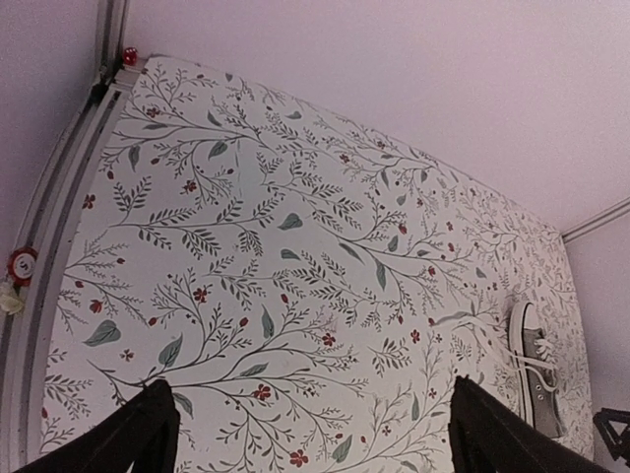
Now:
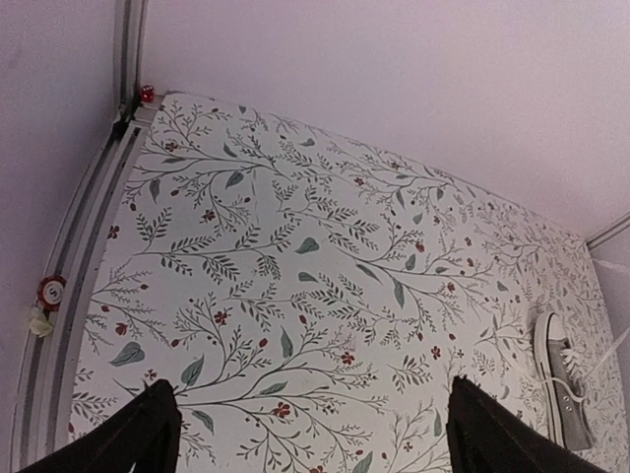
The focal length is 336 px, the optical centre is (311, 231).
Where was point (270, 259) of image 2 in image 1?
[252, 234]
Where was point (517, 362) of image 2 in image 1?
[492, 349]
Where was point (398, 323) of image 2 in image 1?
[379, 305]
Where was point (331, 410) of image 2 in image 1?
[311, 393]
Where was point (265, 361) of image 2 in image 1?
[245, 341]
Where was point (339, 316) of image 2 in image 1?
[320, 296]
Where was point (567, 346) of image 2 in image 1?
[541, 336]
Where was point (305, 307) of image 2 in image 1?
[287, 286]
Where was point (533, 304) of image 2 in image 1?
[509, 292]
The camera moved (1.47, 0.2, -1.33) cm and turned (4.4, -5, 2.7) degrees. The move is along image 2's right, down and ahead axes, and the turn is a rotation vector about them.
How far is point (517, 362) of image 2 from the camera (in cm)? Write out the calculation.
Match in image 1: (492, 349)
Lens distortion: too large to triangulate
Depth by eye ≈ 43.4 cm
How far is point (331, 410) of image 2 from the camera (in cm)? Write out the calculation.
Match in image 1: (311, 393)
Lens distortion: too large to triangulate
Depth by eye ≈ 30.3 cm
